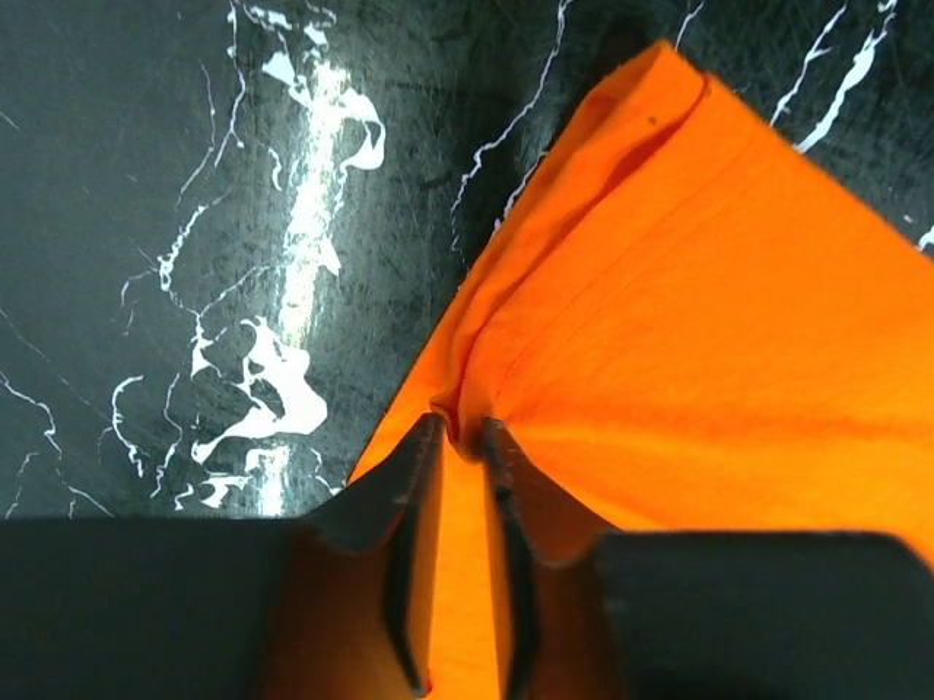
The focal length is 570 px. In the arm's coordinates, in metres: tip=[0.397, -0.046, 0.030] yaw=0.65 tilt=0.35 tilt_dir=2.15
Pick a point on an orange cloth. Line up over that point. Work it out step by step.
Orange cloth: pixel (695, 328)
Where the gripper would land: (461, 419)
Error right in the picture ≈ 0.061 m
Error up in the picture ≈ 0.025 m
Picture right, in the arm's axes = (cos(yaw), sin(yaw)) = (cos(0.65), sin(0.65)) = (0.796, 0.605)
Picture up, in the arm's axes = (-sin(yaw), cos(yaw)) = (-0.605, 0.796)
Move = error right × picture right + error up × picture up = 0.061 × (0.796, 0.605) + 0.025 × (-0.605, 0.796) = (0.033, 0.057) m
Target = tip + move = (0.397, -0.046) + (0.033, 0.057) = (0.430, 0.011) m
Length of the move = √(0.033² + 0.057²) = 0.066 m
Lined up to begin with (within 0.02 m)? 0.066 ≥ 0.02, so no
